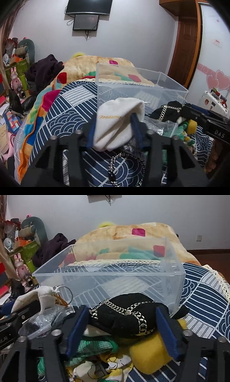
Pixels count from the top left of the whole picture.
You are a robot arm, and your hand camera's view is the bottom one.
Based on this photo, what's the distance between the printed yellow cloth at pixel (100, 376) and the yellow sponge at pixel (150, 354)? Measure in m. approx. 0.060 m
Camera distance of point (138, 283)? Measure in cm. approx. 15.5 cm
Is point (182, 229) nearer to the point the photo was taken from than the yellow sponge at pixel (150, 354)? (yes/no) no
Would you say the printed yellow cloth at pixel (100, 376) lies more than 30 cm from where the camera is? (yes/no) no
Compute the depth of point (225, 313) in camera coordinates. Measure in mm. approx. 136 mm
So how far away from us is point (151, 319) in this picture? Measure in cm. approx. 10.9 cm
